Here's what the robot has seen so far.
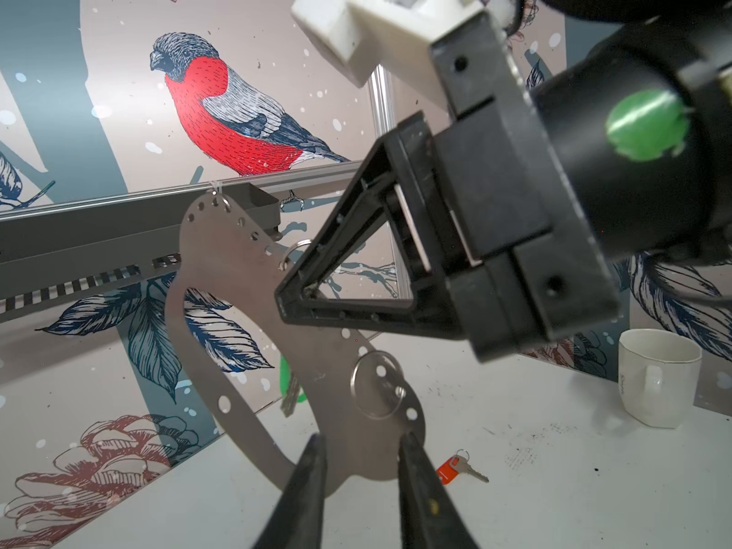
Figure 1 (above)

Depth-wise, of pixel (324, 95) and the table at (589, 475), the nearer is the table at (589, 475).
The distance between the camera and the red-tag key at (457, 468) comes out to 44.4 centimeters.
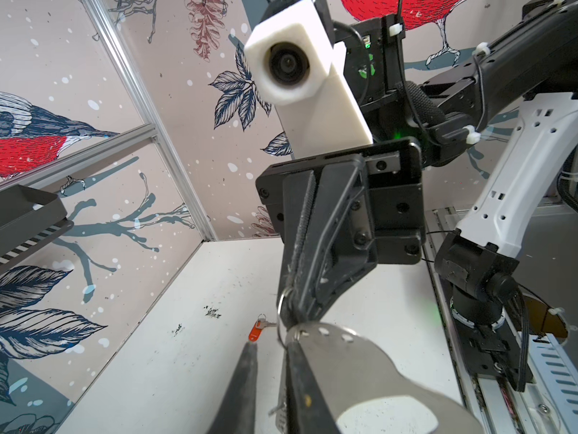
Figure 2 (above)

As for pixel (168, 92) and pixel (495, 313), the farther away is pixel (168, 92).
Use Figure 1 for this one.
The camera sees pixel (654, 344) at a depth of 46.4 centimeters.
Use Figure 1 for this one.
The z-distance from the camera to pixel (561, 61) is 49.8 centimeters.
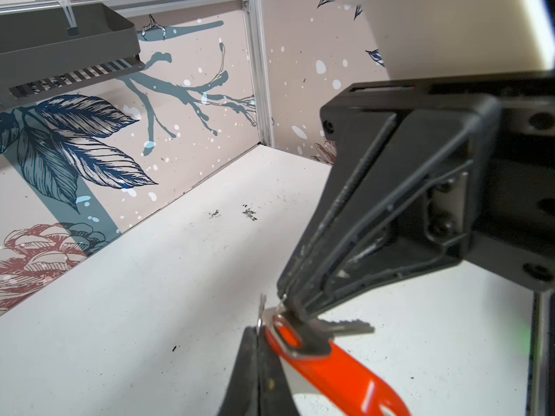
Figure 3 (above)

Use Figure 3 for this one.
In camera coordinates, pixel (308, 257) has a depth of 8.8 centimeters.
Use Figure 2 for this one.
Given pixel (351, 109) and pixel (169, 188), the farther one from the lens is pixel (169, 188).
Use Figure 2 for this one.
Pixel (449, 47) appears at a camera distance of 50.0 centimeters.
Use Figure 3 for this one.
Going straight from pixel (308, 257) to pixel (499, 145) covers 7.9 centimeters.
